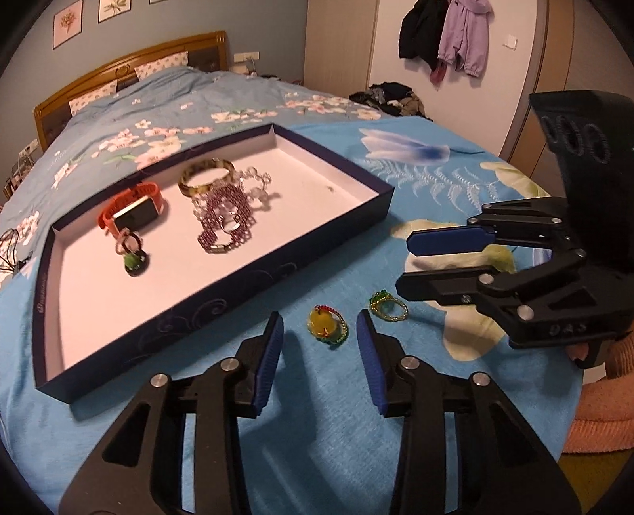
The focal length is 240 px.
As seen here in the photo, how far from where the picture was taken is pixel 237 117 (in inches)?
26.11

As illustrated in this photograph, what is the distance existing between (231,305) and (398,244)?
0.13 meters

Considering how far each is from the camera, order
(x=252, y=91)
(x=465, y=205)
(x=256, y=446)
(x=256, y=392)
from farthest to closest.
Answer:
(x=252, y=91), (x=465, y=205), (x=256, y=446), (x=256, y=392)

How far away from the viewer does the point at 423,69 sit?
119.2cm

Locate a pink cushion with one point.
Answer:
[162, 65]

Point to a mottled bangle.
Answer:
[205,176]

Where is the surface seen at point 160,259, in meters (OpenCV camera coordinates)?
(-0.121, 0.003, 0.157)

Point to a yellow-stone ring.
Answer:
(326,324)

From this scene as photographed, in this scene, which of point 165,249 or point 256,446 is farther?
point 165,249

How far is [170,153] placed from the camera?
0.39 metres

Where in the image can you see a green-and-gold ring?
(389,307)

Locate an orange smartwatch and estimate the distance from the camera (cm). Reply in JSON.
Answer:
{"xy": [133, 209], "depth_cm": 16.0}

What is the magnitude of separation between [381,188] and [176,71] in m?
1.91

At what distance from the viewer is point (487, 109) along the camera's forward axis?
1011mm

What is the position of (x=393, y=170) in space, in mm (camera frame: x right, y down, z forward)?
(86, -100, 265)

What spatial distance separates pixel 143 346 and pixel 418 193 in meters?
0.27

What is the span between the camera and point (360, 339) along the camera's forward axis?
0.372ft

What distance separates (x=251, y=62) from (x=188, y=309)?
2.51 metres

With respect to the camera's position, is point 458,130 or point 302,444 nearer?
point 302,444

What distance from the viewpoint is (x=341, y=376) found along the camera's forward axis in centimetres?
11.7

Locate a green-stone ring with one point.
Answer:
[133, 258]

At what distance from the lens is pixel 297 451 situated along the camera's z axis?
0.292ft

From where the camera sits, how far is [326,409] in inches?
4.13
